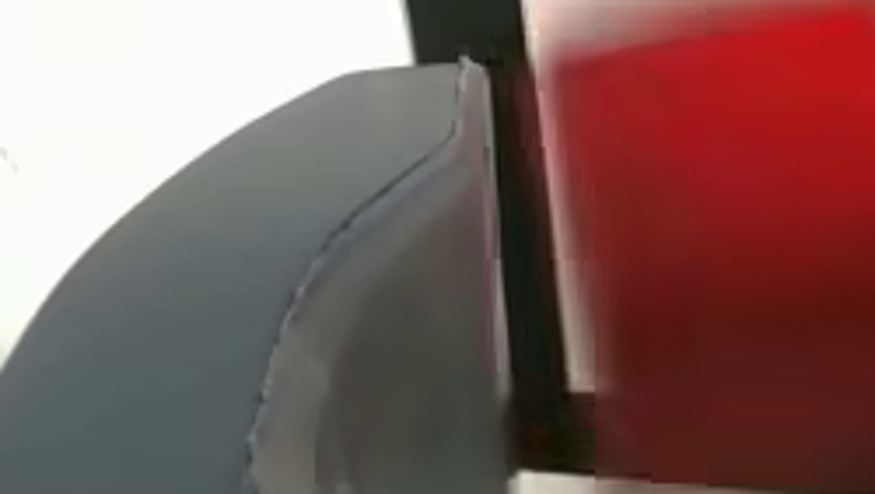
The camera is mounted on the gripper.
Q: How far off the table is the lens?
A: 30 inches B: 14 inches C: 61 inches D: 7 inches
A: D
